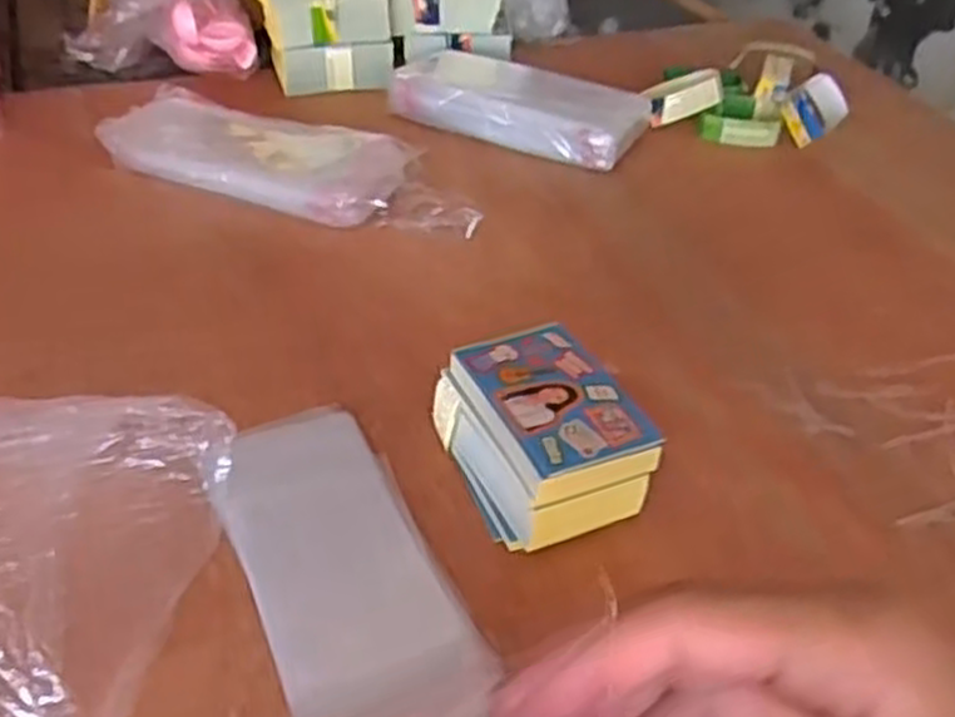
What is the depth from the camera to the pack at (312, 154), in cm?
66.8
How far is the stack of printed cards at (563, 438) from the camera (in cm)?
44.5
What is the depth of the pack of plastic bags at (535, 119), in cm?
76.6
